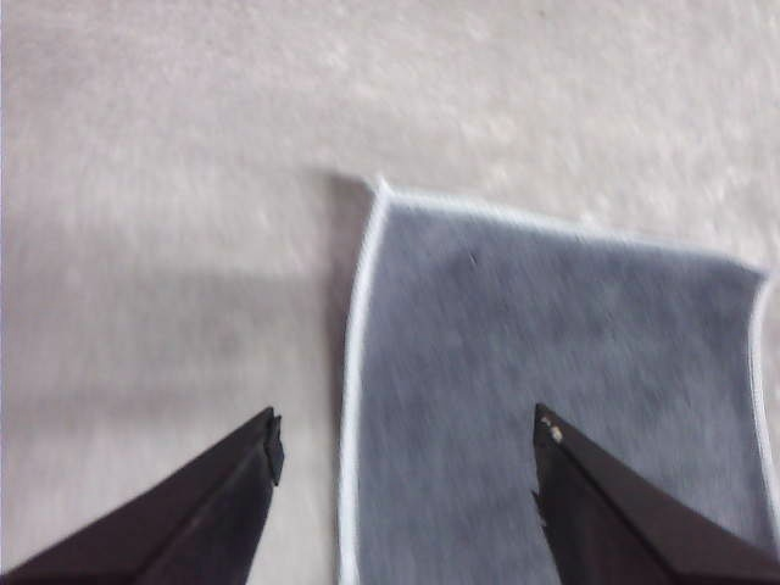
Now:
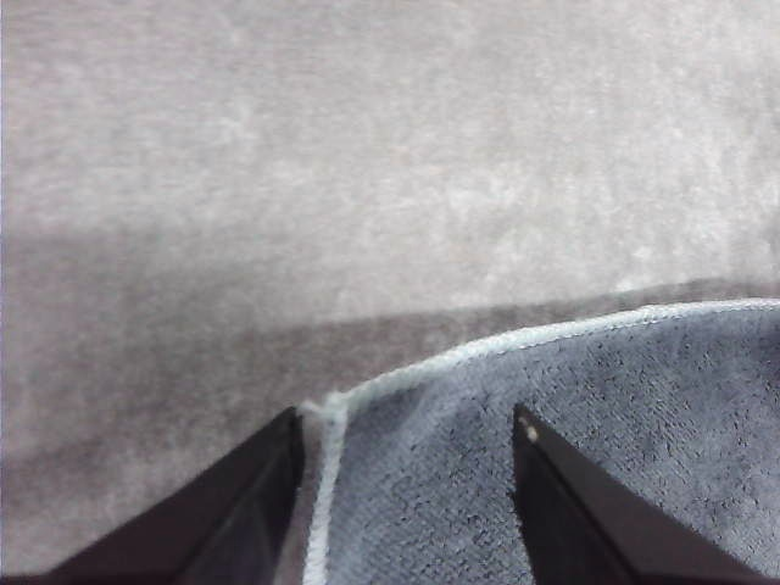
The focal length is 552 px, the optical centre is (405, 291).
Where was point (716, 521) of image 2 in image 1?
[651, 404]
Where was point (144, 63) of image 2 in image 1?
[288, 13]
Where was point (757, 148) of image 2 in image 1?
[704, 153]
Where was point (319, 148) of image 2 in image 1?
[381, 79]
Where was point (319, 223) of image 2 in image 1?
[377, 122]
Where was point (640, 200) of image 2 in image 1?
[602, 164]
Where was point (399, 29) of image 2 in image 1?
[437, 23]
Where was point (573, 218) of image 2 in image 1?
[549, 163]
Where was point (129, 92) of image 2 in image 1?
[278, 26]
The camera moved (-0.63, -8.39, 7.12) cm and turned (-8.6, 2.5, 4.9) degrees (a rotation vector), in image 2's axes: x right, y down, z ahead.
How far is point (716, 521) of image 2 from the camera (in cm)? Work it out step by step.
In image 1: (651, 404)
Lens distortion: small
Without the rotation = (651, 404) rotated by (8.6, -2.5, -4.9) degrees = (624, 299)
Parallax in y = 299 - 521 = -222 px
Pixels from centre = 299 - 291 = 8 px
Depth = (focal length × move down - pixels from centre × move ahead) / parallax = (552 × (-8.39) - 8 × 7.12) / (-222) = (-4631.28 - 56.96) / (-222) = -4688.24 / (-222) = 21.1 cm
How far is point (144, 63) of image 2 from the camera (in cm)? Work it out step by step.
In image 1: (288, 13)
Lens distortion: small
Without the rotation = (288, 13) rotated by (8.6, -2.5, -4.9) degrees = (221, -91)
Parallax in y = -91 - 63 = -154 px
Pixels from centre = -91 - 291 = -382 px
Depth = (focal length × move down - pixels from centre × move ahead) / parallax = (552 × (-8.39) - (-382) × 7.12) / (-154) = (-4631.28 - (-2719.84)) / (-154) = -1911.44 / (-154) = 12.4 cm
